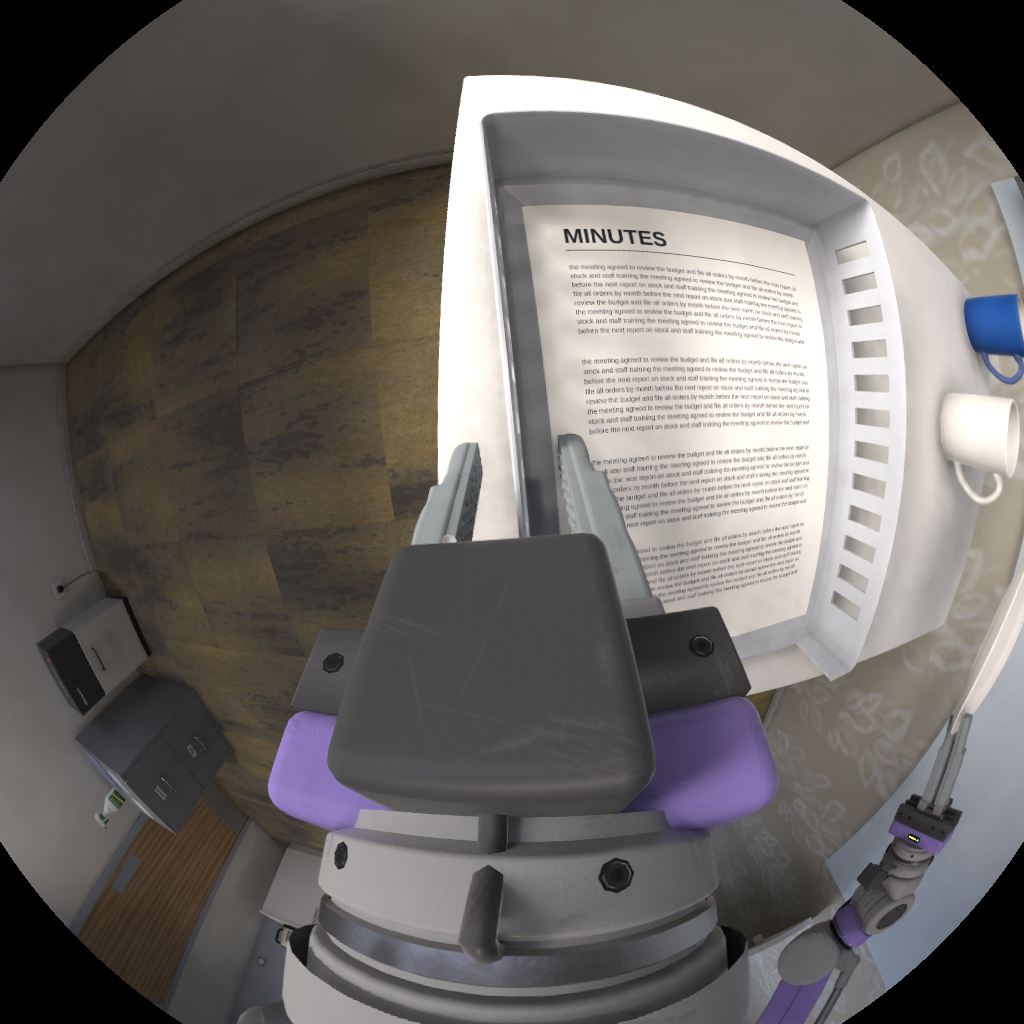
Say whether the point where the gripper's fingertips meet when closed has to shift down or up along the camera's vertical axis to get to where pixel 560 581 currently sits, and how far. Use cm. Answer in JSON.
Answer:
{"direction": "down", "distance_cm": 3.5}

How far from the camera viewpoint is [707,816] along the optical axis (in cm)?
3.2

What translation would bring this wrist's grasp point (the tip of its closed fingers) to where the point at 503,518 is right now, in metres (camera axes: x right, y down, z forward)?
(-0.008, 0.030, 0.046)

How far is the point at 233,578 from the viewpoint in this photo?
1.084 meters

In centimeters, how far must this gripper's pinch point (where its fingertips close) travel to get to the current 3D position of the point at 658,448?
8.7

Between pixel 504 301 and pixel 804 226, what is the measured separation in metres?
0.255

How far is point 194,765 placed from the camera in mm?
1057

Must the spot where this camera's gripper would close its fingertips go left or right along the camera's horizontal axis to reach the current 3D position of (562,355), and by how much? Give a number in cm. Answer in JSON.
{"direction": "right", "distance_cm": 2.4}

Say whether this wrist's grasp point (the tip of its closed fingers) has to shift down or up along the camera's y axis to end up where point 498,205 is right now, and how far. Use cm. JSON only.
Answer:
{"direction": "up", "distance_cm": 14.8}

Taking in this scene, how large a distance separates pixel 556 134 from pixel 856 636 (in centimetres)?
37.9

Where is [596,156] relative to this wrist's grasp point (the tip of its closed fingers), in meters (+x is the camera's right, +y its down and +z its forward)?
(0.043, -0.167, -0.038)

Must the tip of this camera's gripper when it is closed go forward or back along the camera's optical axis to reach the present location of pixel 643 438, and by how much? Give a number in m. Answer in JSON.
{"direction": "forward", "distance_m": 0.030}

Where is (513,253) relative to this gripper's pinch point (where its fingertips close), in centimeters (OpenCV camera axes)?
(-0.2, -11.7, 0.2)

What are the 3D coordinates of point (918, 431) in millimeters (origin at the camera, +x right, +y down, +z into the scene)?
(398, -79, 192)

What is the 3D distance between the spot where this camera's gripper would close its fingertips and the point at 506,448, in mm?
37

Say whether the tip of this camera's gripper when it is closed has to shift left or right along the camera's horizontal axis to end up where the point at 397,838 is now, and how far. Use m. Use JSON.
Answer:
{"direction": "left", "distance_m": 0.016}

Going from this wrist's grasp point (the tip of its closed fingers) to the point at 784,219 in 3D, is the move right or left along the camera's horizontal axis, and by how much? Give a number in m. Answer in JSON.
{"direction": "right", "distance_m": 0.193}

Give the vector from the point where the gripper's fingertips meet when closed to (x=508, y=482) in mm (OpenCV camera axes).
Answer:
(-5, 10, 41)

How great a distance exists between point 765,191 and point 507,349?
0.713 feet

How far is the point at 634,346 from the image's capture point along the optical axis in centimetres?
18.3
